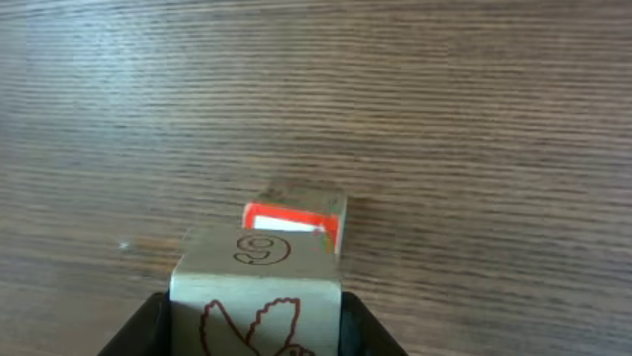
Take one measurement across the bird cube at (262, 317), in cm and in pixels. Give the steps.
True size ≈ 3.0 cm
Edges: (171, 317), (338, 317)
Size in the image = 338 - 171 = 167 px
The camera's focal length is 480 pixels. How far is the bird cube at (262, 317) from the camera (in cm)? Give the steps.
Depth = focal length * true size / size in the image = 480 * 3.0 / 167 = 8.6 cm
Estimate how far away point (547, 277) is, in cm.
15.7
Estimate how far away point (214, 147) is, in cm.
18.1
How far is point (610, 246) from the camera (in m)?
0.151
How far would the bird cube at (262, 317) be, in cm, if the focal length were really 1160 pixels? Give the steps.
Depth = focal length * true size / size in the image = 1160 * 3.0 / 167 = 20.8 cm
